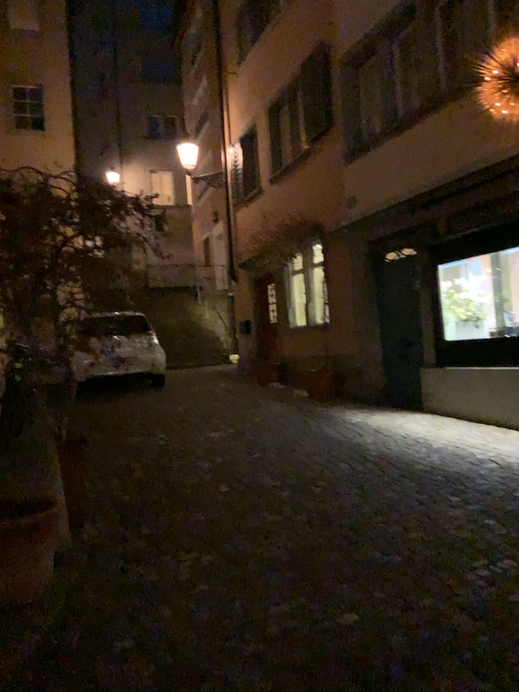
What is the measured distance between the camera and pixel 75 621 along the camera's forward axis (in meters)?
2.63

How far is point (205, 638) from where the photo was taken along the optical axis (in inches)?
97.3

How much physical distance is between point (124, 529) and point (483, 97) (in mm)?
4260

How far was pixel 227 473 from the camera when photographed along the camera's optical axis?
497 cm

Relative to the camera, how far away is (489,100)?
4555mm

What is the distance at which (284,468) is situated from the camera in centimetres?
498

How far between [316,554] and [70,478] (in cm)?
166

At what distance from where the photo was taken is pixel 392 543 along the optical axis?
3289 millimetres

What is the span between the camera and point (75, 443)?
382cm

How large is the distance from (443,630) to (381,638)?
259 millimetres

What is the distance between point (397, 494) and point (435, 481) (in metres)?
0.40

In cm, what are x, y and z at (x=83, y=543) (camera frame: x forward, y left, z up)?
(355, 108, -126)

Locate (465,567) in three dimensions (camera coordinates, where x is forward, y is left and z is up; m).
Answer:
(2.88, -1.03, -1.15)

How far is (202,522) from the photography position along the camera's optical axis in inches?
153

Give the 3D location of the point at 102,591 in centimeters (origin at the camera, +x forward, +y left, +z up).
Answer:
(292, 79, -129)

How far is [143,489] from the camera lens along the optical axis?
472 cm
